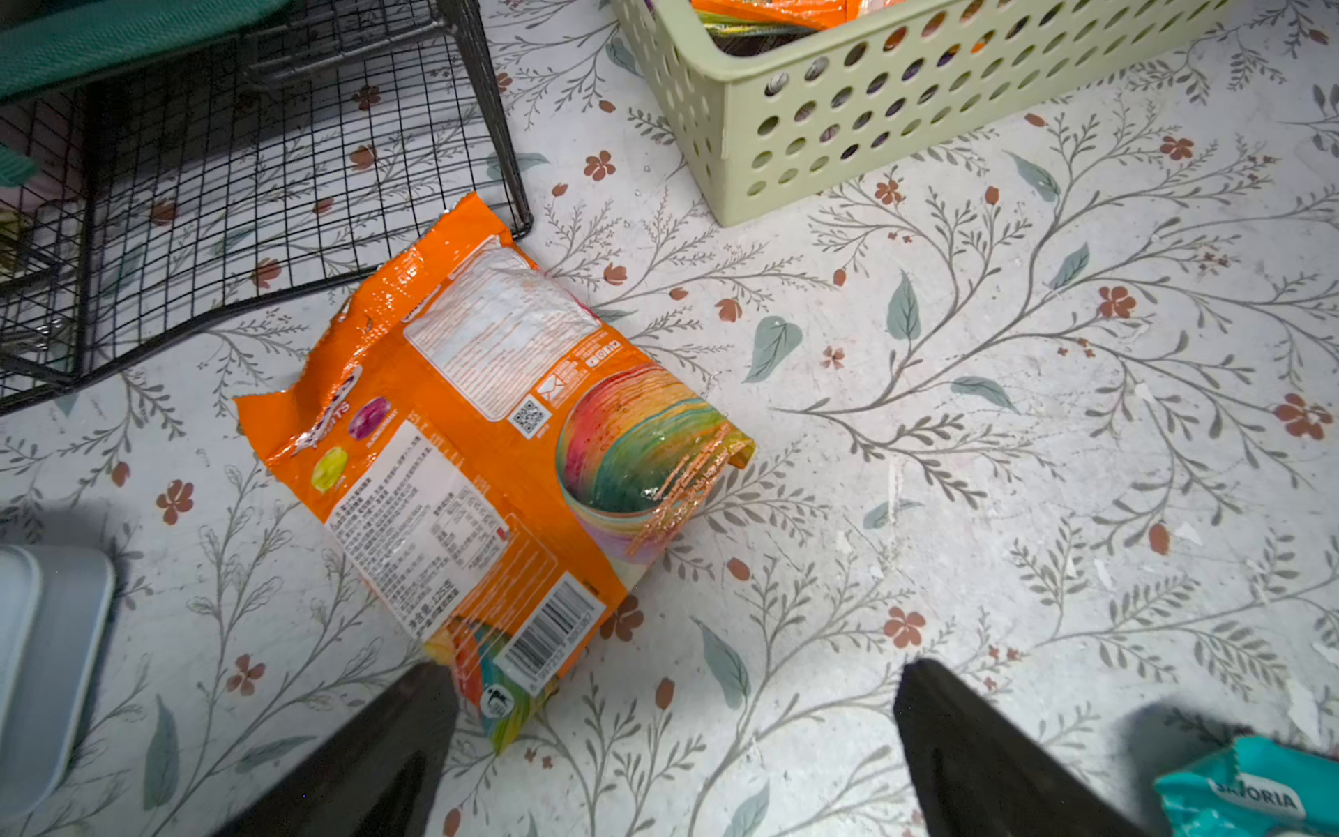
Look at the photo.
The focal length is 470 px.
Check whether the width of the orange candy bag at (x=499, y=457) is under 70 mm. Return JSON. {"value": false}
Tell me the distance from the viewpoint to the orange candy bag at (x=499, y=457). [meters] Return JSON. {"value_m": 0.167}
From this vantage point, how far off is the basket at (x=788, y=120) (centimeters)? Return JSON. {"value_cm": 17.3}
